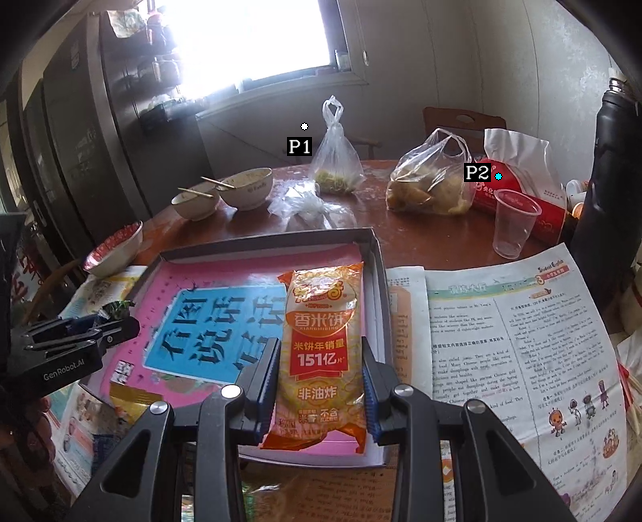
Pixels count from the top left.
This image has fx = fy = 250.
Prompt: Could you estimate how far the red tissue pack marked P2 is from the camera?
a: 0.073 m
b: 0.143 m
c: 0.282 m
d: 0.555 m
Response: c

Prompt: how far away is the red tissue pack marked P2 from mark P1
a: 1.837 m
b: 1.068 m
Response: b

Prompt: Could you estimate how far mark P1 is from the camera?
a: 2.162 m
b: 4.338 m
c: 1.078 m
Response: c

